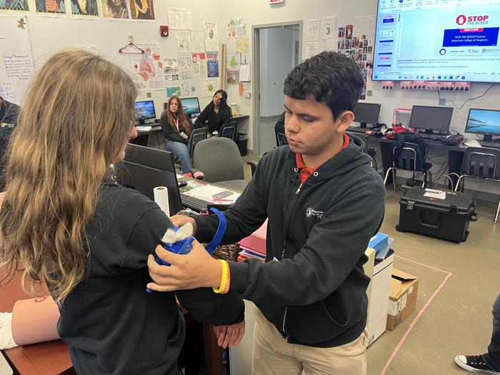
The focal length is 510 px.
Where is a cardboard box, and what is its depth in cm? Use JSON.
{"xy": [401, 297], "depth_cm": 338.8}
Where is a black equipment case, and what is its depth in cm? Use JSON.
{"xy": [436, 214], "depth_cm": 471.0}
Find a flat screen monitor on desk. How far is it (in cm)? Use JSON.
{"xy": [150, 173], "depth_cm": 278.4}
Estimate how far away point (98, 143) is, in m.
1.642
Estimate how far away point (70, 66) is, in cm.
162.7
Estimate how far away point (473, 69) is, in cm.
557.8
